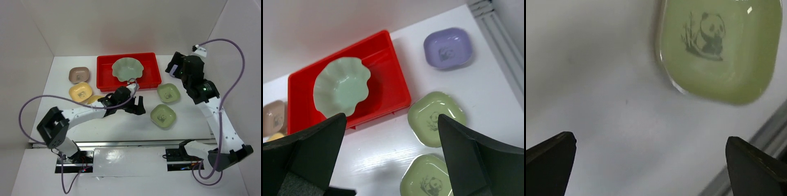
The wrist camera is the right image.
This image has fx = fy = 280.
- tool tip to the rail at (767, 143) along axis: 0.111 m.
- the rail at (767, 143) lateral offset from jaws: 0.141 m to the right.
